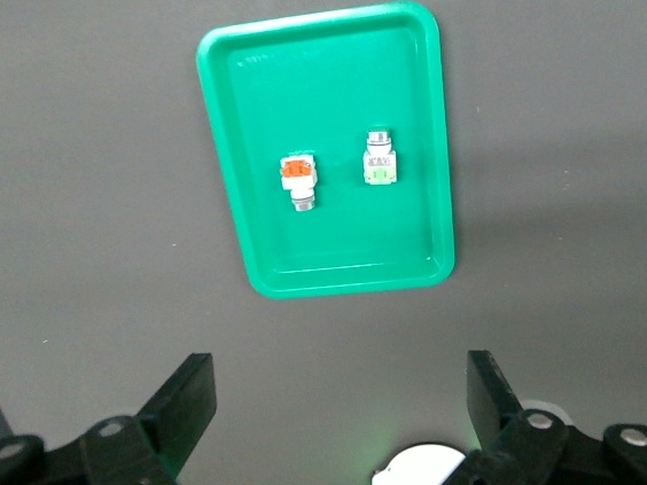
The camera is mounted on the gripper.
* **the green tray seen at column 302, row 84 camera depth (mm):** 511
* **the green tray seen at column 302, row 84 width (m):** 0.262
